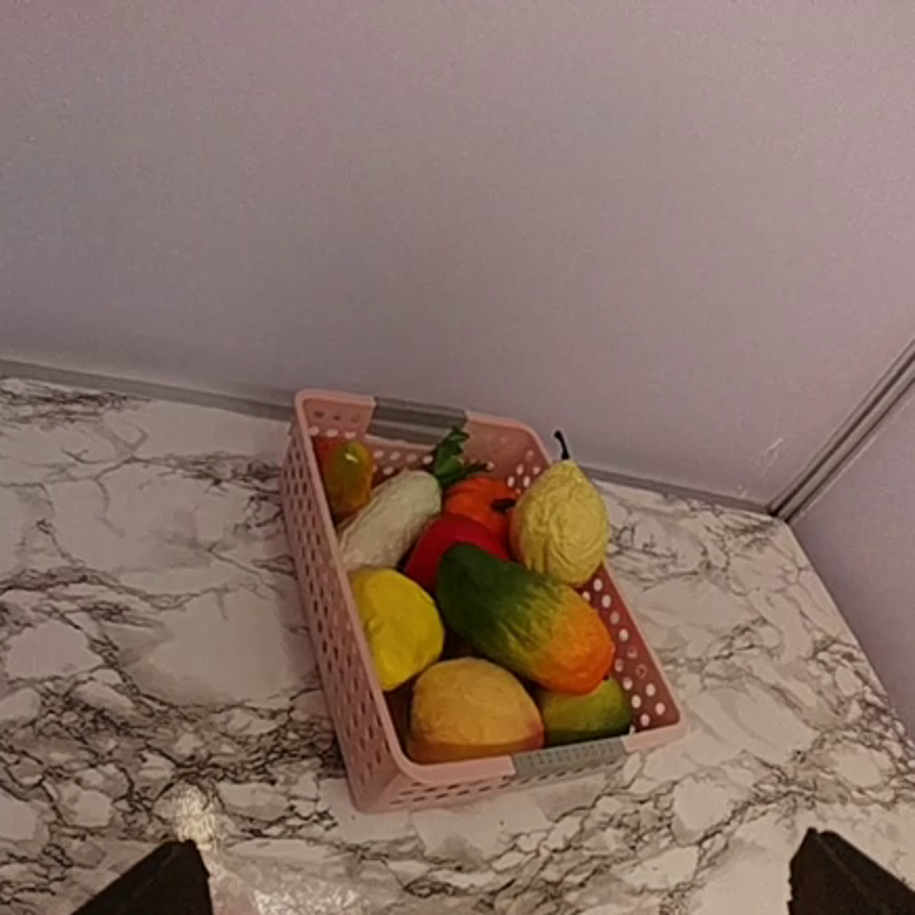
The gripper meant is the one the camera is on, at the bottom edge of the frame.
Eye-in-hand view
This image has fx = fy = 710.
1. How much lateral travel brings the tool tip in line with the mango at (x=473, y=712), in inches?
left: 0.5
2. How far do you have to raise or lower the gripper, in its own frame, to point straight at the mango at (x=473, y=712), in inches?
down: 6.5
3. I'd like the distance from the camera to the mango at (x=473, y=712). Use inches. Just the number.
15.0
